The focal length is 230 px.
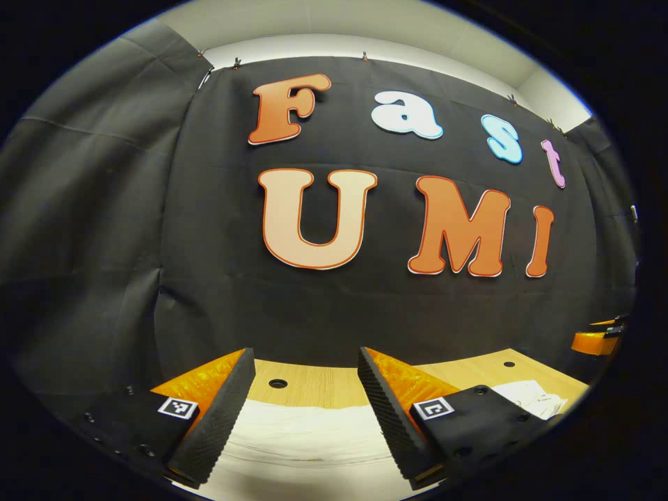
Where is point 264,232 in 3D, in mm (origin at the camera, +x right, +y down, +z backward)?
(-227, -66, -697)

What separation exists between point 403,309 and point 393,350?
0.18 m

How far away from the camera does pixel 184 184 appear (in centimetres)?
57.9

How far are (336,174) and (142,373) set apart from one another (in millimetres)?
924

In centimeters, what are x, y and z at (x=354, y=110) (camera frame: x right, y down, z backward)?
(9.2, -56.2, -64.9)

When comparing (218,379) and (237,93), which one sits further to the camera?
(237,93)

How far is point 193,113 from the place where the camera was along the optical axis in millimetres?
560

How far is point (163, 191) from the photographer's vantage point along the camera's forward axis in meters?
0.52

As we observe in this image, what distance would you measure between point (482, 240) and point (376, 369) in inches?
28.48

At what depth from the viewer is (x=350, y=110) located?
2.131 feet

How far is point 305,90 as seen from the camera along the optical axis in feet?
2.10

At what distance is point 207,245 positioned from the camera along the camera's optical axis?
65.3cm

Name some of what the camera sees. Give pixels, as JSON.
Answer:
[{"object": "small square black-and-white marker tag", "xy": [178, 408]}]

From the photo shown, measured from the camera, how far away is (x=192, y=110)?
558mm

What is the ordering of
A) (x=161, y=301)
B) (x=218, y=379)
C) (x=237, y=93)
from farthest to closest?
(x=237, y=93) > (x=161, y=301) > (x=218, y=379)

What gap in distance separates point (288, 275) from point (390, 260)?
33.2cm

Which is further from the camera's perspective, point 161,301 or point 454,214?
point 454,214

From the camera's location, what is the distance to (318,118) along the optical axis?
0.66 meters
